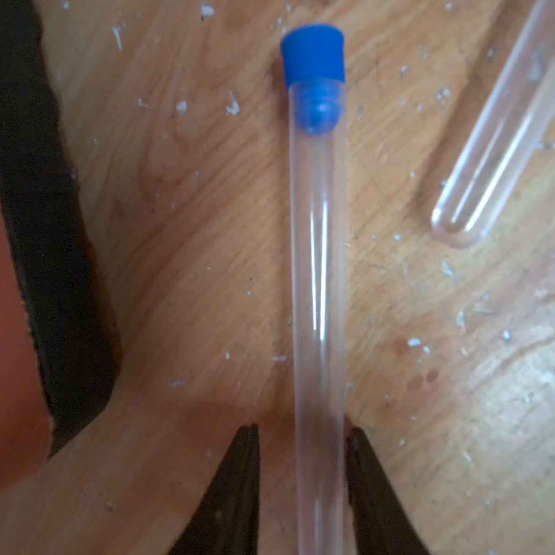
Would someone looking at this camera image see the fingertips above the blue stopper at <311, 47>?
No.
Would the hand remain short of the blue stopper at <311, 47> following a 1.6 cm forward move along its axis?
Yes.
